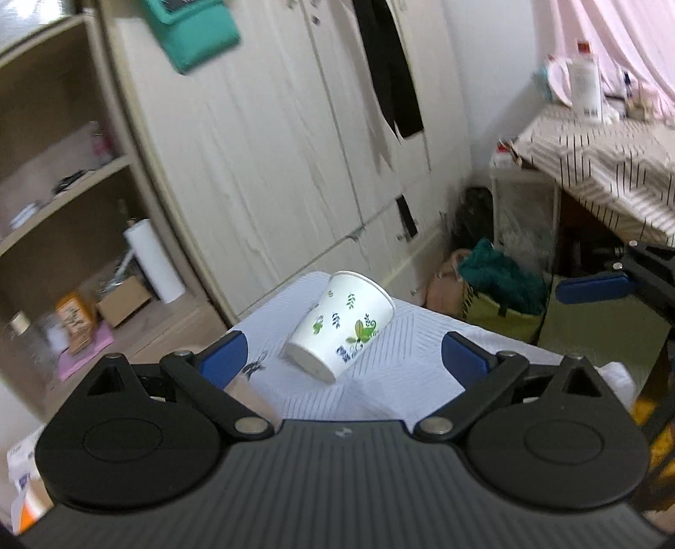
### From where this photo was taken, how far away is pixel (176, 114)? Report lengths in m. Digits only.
0.420

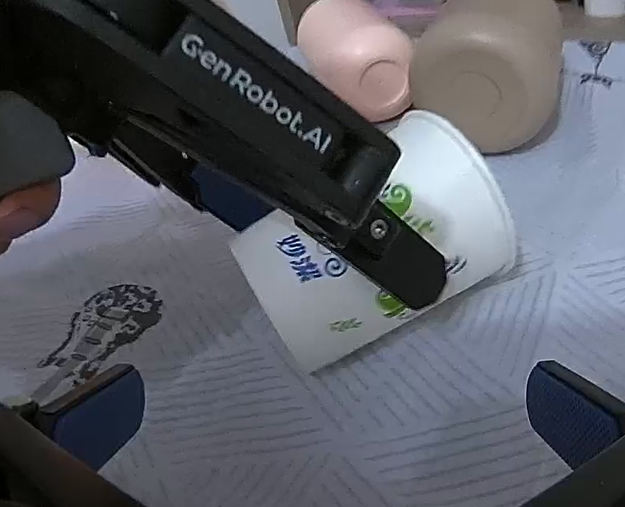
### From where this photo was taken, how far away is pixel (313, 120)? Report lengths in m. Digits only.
0.114

